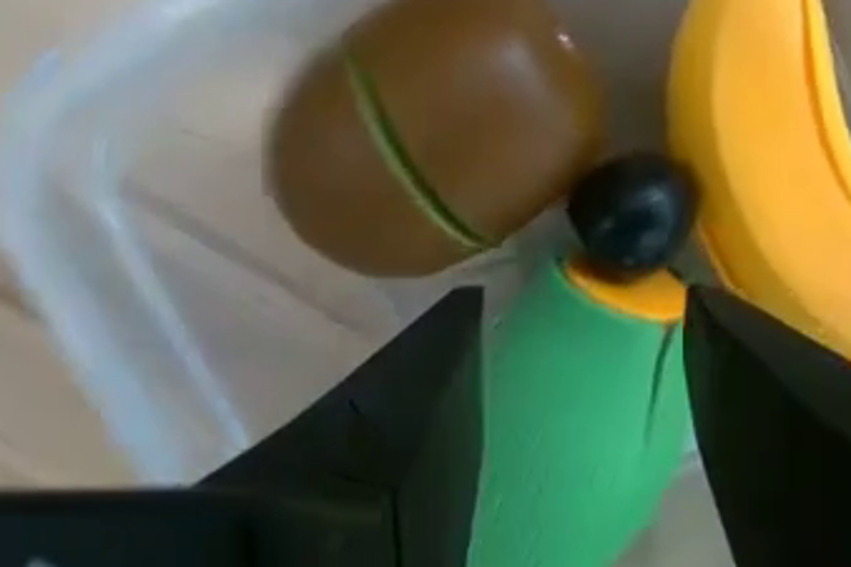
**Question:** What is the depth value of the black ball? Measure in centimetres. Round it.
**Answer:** 15 centimetres or so.

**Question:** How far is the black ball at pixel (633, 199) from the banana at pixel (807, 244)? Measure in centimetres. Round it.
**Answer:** Estimated: 4 centimetres.

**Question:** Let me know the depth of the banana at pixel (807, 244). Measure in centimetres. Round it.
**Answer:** 16 centimetres, roughly.

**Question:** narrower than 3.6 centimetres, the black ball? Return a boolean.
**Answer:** True

